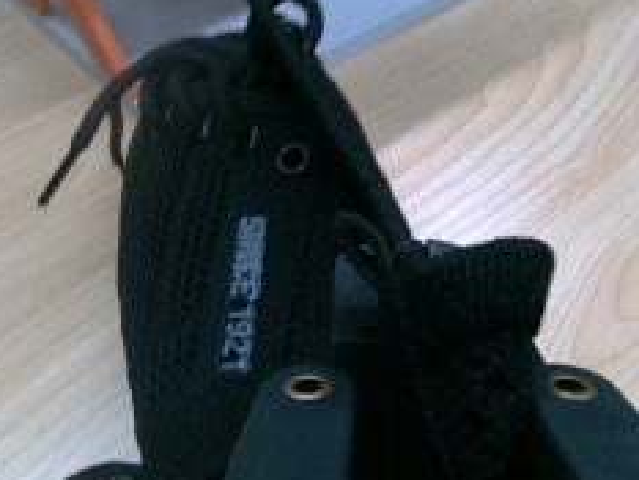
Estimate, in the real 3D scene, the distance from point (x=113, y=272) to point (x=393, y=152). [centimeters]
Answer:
13.7cm
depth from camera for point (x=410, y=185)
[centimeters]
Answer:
26.8cm
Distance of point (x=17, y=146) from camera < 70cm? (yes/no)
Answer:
yes
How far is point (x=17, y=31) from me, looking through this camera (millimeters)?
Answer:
369mm
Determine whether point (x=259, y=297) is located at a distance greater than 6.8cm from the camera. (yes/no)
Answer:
yes
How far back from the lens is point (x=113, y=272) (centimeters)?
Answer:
24.4cm
